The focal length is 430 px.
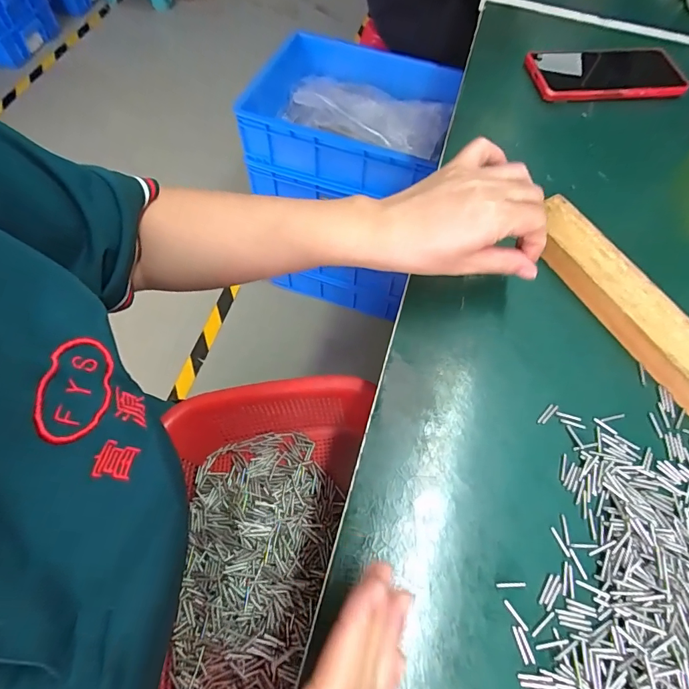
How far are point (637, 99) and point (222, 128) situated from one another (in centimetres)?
184.2

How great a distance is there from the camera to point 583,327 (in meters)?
0.326

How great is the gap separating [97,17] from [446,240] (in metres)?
2.236

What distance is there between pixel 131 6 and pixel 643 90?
7.081 feet

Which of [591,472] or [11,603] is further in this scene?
[591,472]

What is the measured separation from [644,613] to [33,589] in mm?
296

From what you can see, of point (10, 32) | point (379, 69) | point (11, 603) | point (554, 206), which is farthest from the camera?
point (10, 32)

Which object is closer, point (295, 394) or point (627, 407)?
point (627, 407)

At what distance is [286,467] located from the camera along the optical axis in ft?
1.294

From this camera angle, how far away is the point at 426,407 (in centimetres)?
29.4

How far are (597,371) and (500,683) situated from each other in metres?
0.207

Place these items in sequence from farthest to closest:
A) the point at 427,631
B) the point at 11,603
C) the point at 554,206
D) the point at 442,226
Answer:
the point at 554,206, the point at 442,226, the point at 427,631, the point at 11,603

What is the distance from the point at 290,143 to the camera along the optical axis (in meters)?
0.783

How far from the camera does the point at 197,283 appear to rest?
13.37 inches

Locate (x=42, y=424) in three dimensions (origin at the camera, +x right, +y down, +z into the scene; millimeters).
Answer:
(-125, 33, 182)

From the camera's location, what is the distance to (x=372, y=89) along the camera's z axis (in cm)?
86.6

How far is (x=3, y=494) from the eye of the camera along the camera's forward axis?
0.169 m

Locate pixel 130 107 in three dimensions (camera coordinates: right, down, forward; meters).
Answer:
(-0.890, -0.987, 1.808)

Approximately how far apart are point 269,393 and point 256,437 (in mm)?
65

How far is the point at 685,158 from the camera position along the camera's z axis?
440mm

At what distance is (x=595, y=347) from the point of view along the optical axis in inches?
12.56

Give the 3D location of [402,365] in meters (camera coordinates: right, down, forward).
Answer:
(0.042, 0.015, 0.307)

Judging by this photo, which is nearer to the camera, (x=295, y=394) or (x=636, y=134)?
(x=295, y=394)
